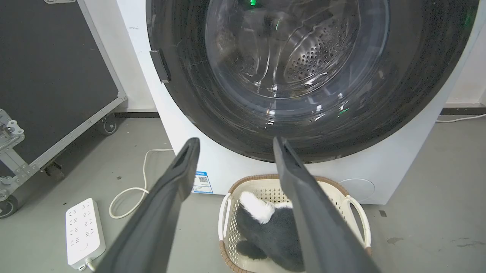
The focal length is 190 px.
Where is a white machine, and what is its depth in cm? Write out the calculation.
Pixel: (326, 73)
Edges: (154, 101), (445, 101)
Span in the image = 445 - 154 = 291 px
True span ≈ 59.6 cm
Distance = focal length * true span / span in the image = 190 * 59.6 / 291 = 38.9 cm
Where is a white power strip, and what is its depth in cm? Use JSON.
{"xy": [85, 239], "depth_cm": 54.8}
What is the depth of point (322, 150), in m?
0.379
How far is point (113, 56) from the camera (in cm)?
98.1
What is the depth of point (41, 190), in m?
0.782
